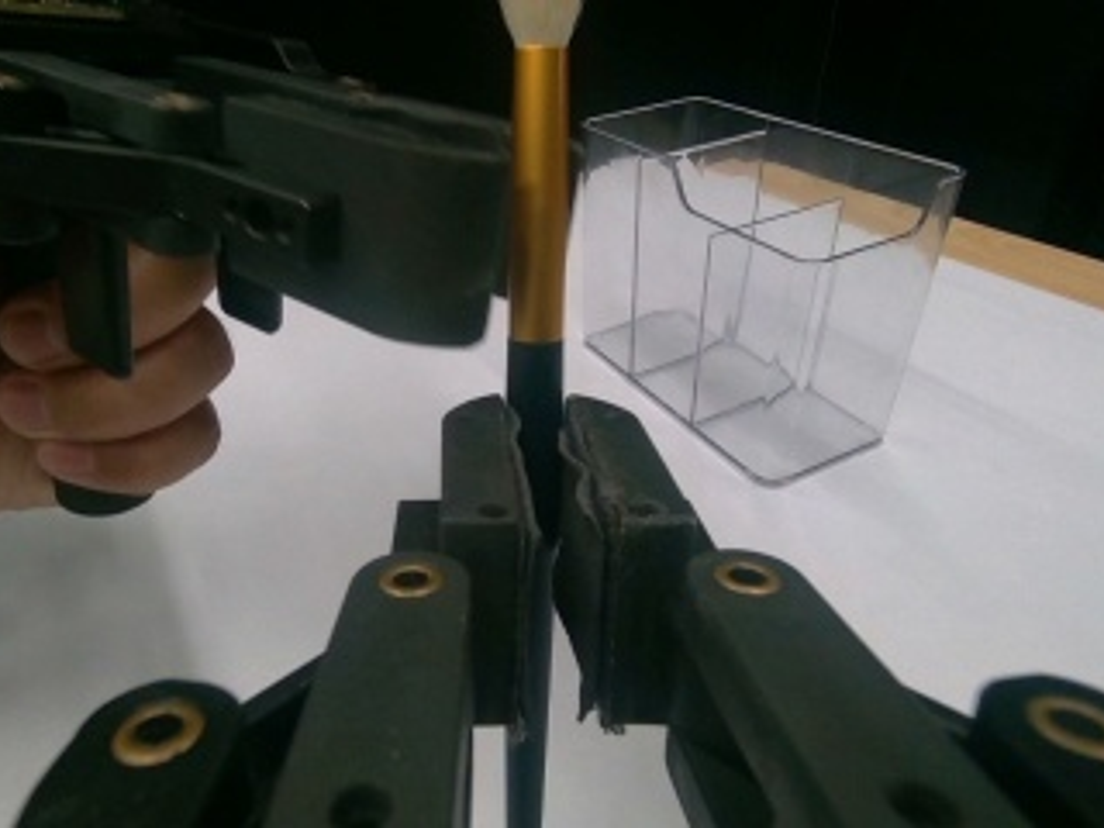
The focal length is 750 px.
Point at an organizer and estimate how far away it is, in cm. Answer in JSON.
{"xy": [733, 308], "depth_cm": 24.9}
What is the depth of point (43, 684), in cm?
21.8
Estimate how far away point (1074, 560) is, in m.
0.227
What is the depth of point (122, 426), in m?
0.159
